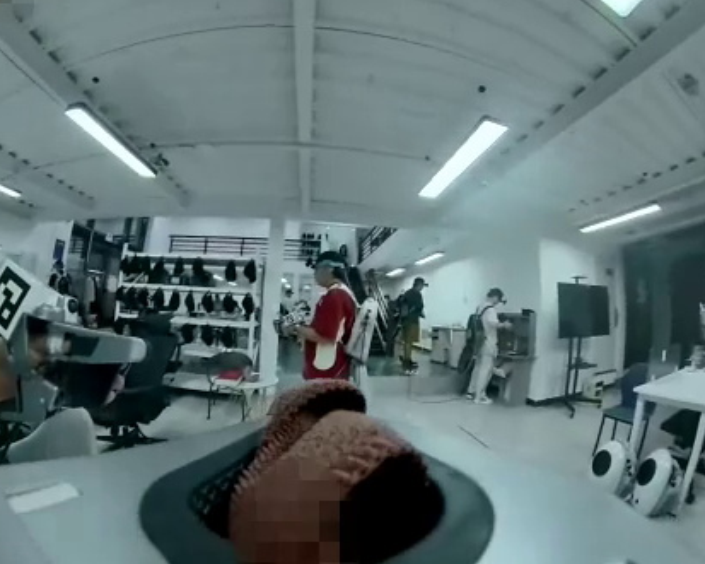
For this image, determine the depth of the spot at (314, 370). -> approximately 1697 mm
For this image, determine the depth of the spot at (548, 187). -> approximately 2865 mm
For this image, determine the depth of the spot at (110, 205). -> approximately 3252 mm
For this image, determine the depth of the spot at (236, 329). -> approximately 3113 mm
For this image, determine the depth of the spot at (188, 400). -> approximately 2718 mm
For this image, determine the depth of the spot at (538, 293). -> approximately 3333 mm
